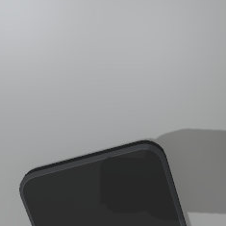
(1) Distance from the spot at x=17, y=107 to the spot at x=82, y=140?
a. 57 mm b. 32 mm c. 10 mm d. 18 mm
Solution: b. 32 mm
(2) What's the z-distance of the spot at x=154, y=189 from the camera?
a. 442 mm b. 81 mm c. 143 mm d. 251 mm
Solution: d. 251 mm
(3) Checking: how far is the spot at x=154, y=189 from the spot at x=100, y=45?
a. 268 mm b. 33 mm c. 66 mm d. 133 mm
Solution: c. 66 mm
